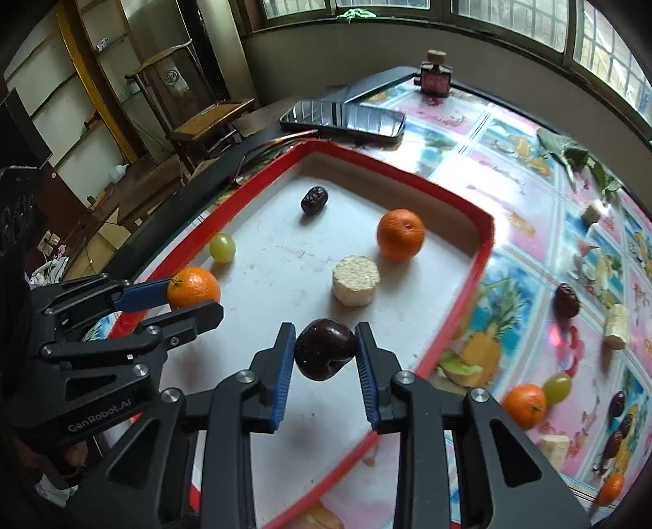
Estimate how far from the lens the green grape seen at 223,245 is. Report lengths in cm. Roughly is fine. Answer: 19cm
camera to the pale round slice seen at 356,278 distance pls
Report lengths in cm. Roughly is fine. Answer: 16cm
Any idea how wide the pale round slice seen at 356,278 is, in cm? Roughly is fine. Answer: 3cm
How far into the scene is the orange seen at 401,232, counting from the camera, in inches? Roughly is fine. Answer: 6in
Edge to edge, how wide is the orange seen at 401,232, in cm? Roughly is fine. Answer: 3cm
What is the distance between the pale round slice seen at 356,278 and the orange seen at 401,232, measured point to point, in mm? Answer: 43mm
